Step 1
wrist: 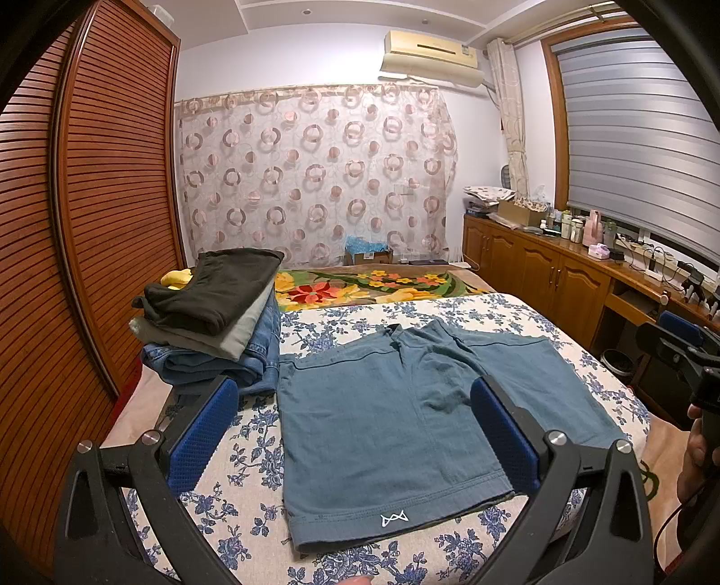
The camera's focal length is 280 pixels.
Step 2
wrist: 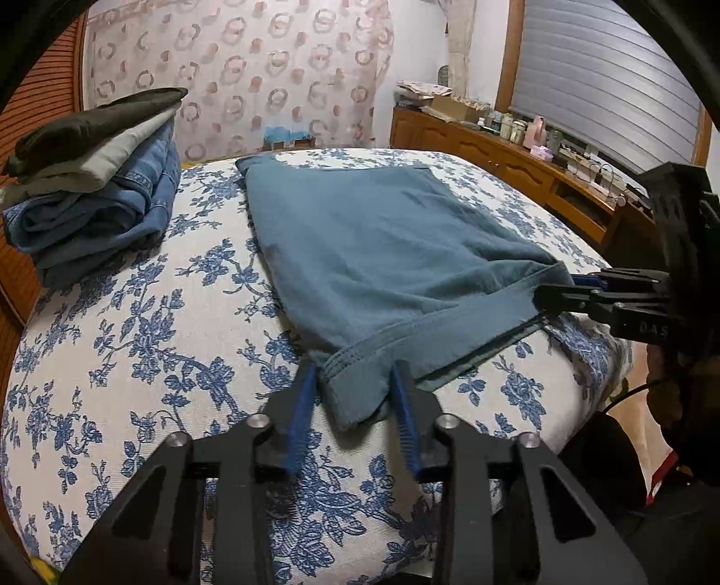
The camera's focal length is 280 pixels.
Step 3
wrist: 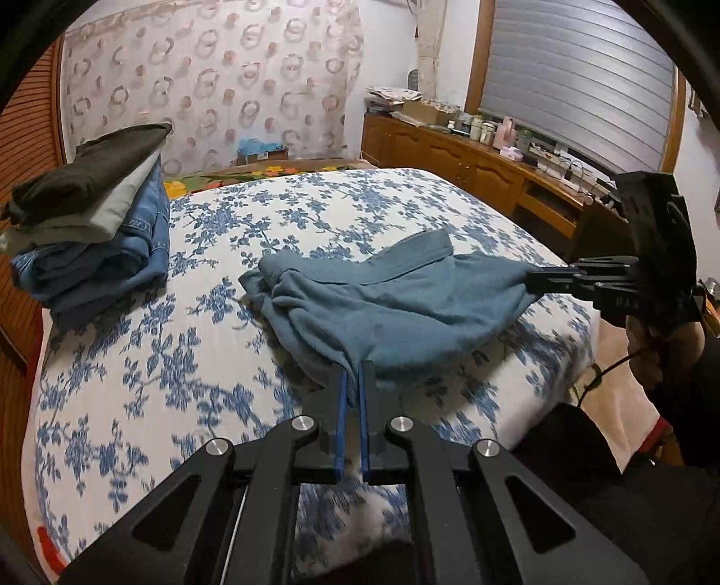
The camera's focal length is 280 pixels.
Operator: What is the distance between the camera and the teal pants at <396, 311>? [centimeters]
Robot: 15.9
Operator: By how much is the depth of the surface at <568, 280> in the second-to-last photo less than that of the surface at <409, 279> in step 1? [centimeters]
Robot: 124.2
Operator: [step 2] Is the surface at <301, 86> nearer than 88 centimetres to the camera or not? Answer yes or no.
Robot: no
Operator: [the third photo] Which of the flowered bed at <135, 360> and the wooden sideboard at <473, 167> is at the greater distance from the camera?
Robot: wooden sideboard
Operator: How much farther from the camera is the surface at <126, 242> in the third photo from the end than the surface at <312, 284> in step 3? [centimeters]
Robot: 51.7
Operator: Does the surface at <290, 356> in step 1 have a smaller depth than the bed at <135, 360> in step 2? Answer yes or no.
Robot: no
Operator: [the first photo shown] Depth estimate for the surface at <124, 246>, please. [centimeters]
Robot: 67.3
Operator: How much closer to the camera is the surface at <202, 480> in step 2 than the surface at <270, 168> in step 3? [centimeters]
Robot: 116.5
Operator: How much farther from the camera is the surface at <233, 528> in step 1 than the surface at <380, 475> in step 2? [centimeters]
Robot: 6.6
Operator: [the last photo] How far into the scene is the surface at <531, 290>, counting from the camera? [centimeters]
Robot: 18.7
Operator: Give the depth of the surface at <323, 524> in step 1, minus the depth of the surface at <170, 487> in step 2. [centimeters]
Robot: 12.4
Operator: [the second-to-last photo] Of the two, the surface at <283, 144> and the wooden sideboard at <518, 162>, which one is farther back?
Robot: surface at <283, 144>
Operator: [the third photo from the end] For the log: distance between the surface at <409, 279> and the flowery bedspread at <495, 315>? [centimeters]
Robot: 92.8
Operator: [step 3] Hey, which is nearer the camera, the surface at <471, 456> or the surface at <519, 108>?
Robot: surface at <471, 456>
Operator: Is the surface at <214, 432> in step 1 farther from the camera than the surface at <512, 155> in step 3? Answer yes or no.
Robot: no
